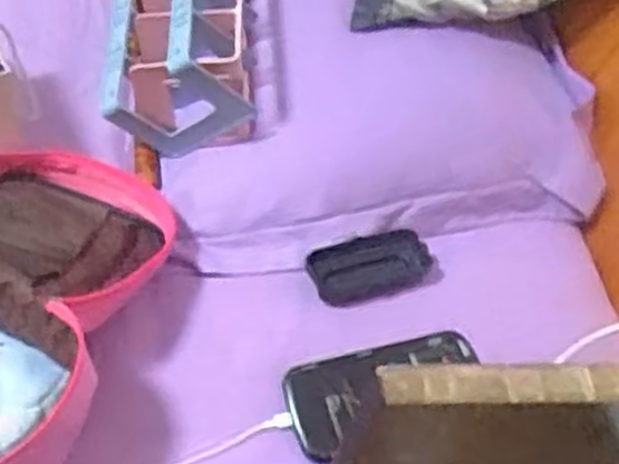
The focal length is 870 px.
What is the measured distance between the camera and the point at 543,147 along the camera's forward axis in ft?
2.834

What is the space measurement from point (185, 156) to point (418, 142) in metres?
0.236

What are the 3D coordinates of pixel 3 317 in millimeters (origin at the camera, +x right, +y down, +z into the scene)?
(-242, 68, 674)

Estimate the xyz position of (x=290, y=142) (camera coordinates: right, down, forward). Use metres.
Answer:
(-0.020, -0.091, 0.879)

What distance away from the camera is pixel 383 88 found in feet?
2.992

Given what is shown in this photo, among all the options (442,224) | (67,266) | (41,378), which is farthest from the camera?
(442,224)

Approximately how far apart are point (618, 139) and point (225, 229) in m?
0.383

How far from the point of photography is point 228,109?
33.13 inches

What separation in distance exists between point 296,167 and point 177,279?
0.163 m

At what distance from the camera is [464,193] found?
0.844 meters

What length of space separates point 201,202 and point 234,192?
0.115ft

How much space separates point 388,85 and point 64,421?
484 mm

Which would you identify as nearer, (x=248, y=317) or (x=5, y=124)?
(x=248, y=317)

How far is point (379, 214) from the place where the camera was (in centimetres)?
85.2

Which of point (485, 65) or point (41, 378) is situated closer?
point (41, 378)

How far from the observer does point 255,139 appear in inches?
34.49

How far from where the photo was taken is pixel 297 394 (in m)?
0.761

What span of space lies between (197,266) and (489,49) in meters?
0.366

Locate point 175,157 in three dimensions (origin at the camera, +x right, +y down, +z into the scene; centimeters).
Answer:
(-13.9, -7.7, 88.8)

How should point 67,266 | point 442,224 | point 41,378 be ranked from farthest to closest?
point 442,224 > point 67,266 > point 41,378

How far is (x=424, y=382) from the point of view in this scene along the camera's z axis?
337 mm

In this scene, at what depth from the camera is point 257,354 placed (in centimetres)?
77.8

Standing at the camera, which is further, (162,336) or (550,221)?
(550,221)
